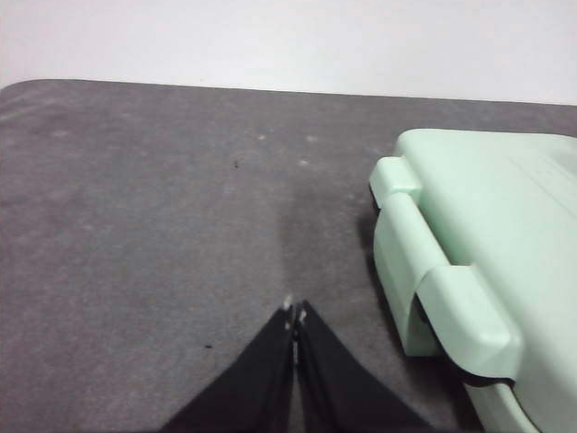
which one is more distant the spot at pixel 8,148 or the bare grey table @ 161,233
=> The spot at pixel 8,148 is deeper.
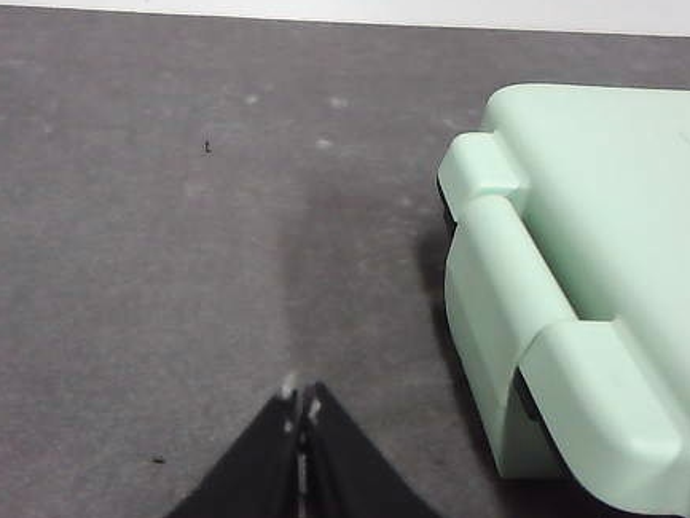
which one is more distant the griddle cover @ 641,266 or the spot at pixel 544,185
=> The spot at pixel 544,185 is deeper.
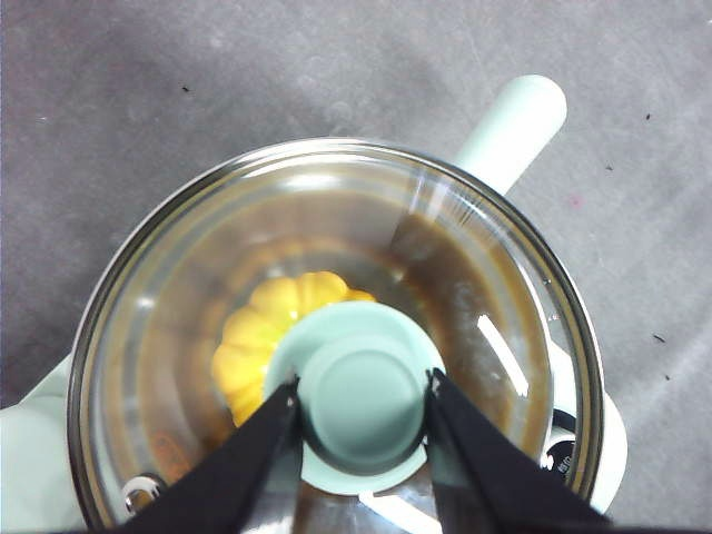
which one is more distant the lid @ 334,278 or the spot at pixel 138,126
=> The spot at pixel 138,126 is deeper.
